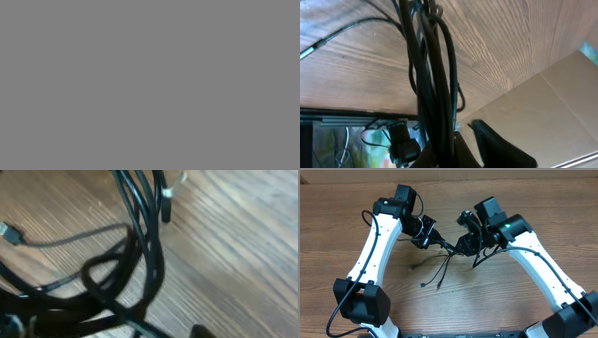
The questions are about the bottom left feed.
(1) Is it the point at (30, 241) or the point at (279, 211) that's closer to the camera? Return JSON.
Solution: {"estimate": "point at (279, 211)"}
(2) How far back from the lens is the point at (38, 221), in inches? Return JSON.
Solution: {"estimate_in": 12.8}
(3) Please verify whether the lens is less than 6in from the point at (165, 171). Return JSON.
Solution: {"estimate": false}
(4) Determine the distance from the point at (279, 211) to the point at (38, 221). Report lengths in inches. Return JSON.
Solution: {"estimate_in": 8.9}
(5) Tell me the distance from the viewpoint to the point at (288, 243). Report lengths in inches. Return JSON.
Solution: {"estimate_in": 10.6}
